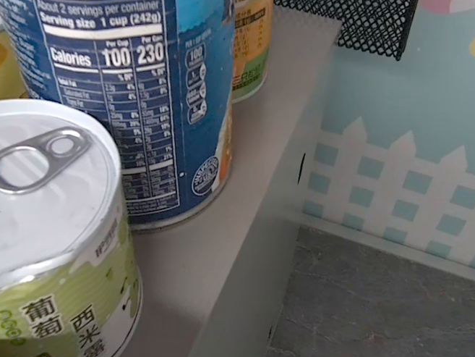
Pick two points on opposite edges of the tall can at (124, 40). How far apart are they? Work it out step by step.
Physical size ≈ 7.2 cm
Edge pixels: (12, 38), (233, 42)
Size in the image = √((233 - 12)² + (42 - 38)²) = 221 px
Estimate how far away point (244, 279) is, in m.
0.24
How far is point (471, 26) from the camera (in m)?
0.48
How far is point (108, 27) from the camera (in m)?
0.14
